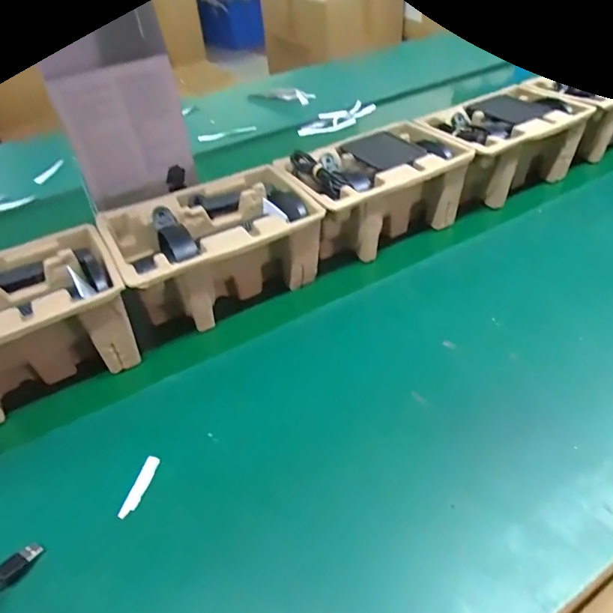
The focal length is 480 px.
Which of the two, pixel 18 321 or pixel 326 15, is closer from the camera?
pixel 18 321

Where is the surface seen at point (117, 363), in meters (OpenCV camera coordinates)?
(-0.195, 0.059, 0.500)

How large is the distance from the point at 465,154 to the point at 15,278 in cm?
54.3

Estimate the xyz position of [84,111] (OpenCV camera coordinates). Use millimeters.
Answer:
(-245, -215, 534)

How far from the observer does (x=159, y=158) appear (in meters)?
0.639

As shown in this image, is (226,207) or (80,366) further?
(226,207)

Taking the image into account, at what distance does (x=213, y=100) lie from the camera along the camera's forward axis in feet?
3.578

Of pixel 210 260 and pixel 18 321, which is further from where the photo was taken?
pixel 210 260

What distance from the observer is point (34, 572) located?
1.184ft

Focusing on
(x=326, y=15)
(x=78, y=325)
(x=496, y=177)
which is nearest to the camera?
(x=78, y=325)

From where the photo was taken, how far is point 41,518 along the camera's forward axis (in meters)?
0.387

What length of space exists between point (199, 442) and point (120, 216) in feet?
0.878

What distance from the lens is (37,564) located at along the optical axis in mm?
365

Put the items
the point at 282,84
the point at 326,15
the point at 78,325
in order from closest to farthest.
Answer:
the point at 78,325
the point at 282,84
the point at 326,15

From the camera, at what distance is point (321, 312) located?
0.535m

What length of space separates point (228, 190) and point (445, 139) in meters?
0.304

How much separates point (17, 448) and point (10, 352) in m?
0.091

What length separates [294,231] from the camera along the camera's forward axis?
530 millimetres

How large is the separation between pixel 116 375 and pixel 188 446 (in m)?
0.135

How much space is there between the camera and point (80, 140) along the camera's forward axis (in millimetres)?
564

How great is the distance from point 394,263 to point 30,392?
0.452 metres

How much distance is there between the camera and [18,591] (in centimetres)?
35.1

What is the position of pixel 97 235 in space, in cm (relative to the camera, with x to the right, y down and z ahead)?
(-22.1, -7.5, 51.1)
